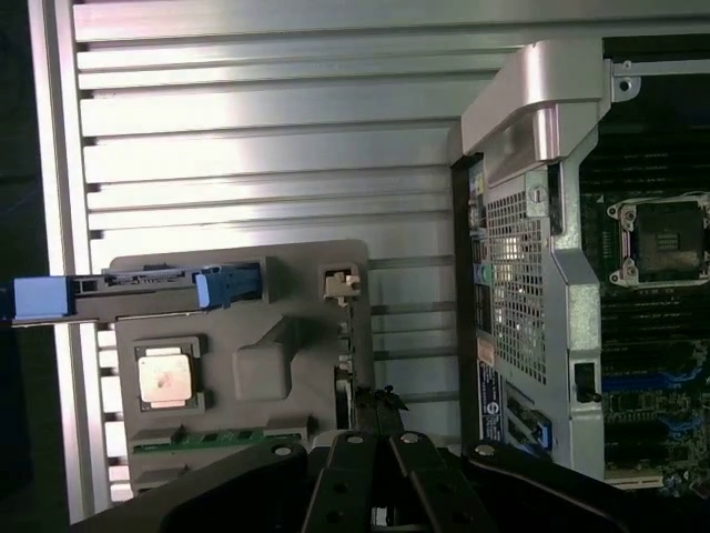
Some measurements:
> Estimate how far from the lens the point at (479, 413) is. (Unit: meters)
0.369
> the point at (507, 325) vs the point at (594, 414), which is further away
point at (507, 325)
> I need the actual distance from the point at (507, 325) to the point at (511, 86), not the on-screen one. (Unit: meters)
0.152
